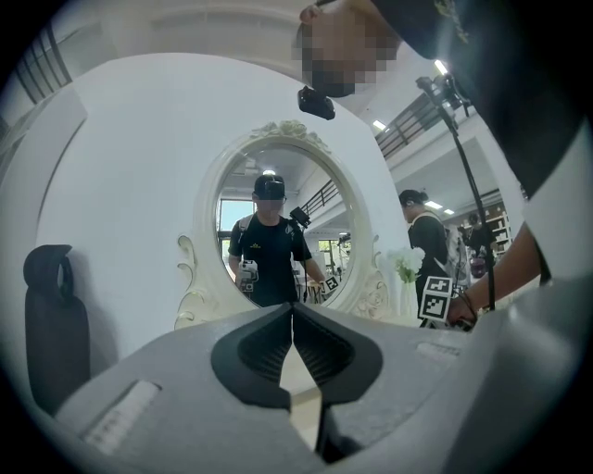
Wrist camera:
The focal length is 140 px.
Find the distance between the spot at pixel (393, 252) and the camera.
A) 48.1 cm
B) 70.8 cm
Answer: A
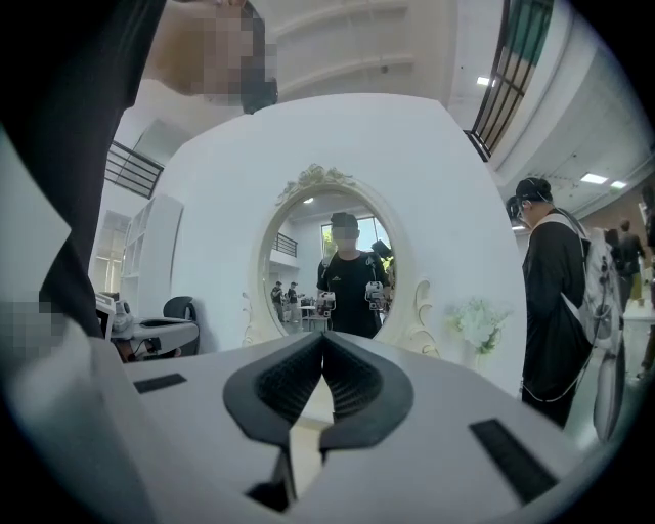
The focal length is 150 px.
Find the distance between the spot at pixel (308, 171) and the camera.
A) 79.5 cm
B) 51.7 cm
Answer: B
